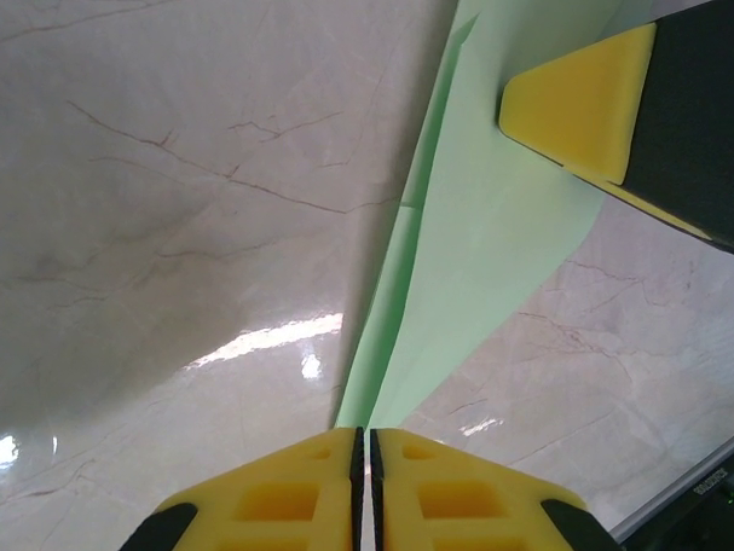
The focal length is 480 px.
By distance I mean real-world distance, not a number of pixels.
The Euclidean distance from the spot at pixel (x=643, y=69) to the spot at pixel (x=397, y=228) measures 7 cm.
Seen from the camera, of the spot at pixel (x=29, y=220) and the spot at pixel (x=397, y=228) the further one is the spot at pixel (x=397, y=228).
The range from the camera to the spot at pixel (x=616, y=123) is 11 cm.
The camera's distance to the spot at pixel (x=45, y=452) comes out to 10 cm.
